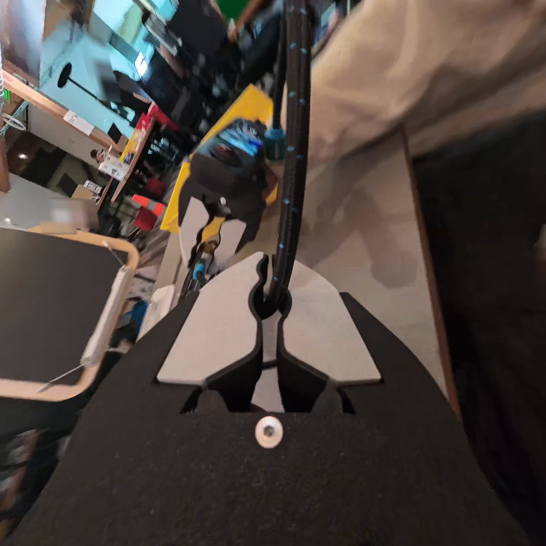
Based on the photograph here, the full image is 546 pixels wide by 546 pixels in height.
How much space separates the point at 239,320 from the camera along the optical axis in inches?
3.22

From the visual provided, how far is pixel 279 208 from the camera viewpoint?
406mm

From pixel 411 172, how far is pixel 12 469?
2620 millimetres

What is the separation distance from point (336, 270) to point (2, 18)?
250.93 inches

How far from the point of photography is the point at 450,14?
190 mm

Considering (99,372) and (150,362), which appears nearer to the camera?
(150,362)

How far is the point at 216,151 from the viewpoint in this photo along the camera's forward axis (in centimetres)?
16.2

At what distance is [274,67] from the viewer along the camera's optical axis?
5.688ft

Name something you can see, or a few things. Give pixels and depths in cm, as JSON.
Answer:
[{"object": "yellow bin", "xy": [251, 109], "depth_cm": 45.9}, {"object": "orange cone", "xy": [149, 204], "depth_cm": 193.3}]

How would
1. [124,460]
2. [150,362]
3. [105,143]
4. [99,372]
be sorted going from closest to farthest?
[124,460] < [150,362] < [99,372] < [105,143]

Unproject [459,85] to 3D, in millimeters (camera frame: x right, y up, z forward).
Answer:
(188, 190, 232)

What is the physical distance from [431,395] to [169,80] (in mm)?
3377

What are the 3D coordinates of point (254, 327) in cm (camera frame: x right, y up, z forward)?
(-0.6, -1.9, 7.9)

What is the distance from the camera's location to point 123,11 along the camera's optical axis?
477.3 cm

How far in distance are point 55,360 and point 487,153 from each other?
0.743 meters

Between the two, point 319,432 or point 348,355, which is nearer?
point 319,432

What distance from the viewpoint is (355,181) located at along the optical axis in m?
0.301

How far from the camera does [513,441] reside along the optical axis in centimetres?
19.2
